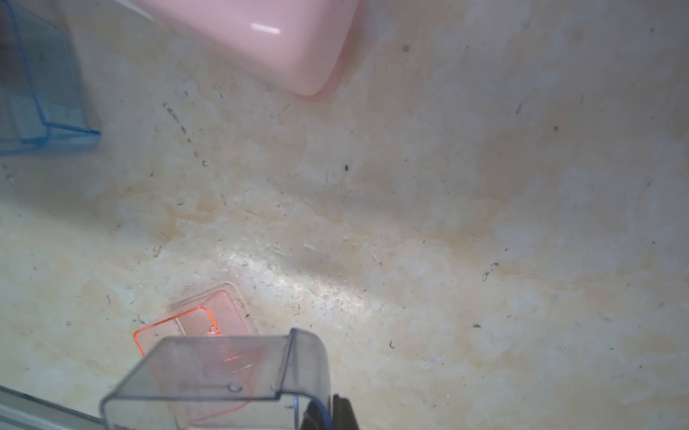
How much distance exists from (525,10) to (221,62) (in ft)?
0.455

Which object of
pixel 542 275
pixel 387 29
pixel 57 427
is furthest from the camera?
pixel 57 427

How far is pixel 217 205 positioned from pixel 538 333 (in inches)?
7.81

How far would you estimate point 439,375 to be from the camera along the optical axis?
17.8cm

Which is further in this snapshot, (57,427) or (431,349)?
(57,427)

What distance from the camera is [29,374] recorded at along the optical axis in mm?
188

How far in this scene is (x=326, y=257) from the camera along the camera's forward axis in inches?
6.38

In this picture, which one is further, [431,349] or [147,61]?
[431,349]

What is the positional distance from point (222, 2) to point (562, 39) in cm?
14.3

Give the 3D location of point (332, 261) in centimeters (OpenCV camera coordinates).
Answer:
(-0.7, 2.6, 16.3)

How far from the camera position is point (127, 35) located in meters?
0.141

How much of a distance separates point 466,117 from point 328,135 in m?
0.067

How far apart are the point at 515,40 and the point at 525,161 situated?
0.050 metres

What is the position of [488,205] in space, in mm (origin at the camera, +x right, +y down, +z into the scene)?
(74, -4, 154)

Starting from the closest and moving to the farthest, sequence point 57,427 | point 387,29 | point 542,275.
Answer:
1. point 387,29
2. point 542,275
3. point 57,427

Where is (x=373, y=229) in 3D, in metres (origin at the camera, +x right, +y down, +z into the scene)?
(0.015, 0.008, 0.158)

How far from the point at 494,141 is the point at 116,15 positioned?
0.190 m

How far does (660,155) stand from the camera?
0.482 ft

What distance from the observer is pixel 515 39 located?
0.138m

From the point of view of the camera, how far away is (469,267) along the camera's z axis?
0.529 feet

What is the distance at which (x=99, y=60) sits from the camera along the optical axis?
143 millimetres

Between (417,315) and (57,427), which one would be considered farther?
(57,427)

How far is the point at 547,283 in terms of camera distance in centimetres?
16.2
